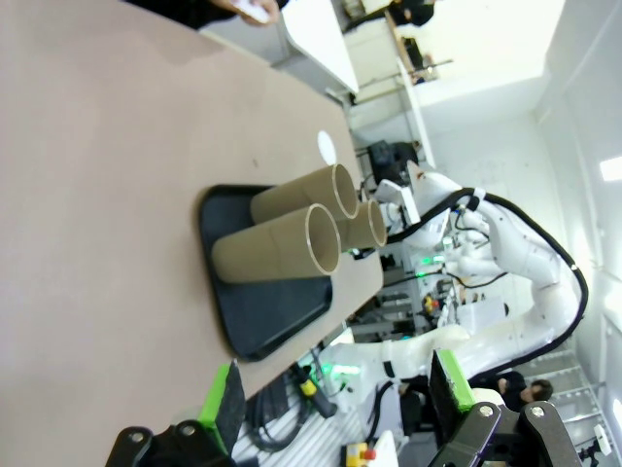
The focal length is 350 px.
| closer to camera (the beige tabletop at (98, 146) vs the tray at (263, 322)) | the beige tabletop |
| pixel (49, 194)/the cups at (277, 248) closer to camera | pixel (49, 194) |
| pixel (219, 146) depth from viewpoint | 0.529 m |
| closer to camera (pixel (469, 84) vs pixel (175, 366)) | pixel (175, 366) |
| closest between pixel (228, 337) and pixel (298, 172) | pixel (228, 337) |
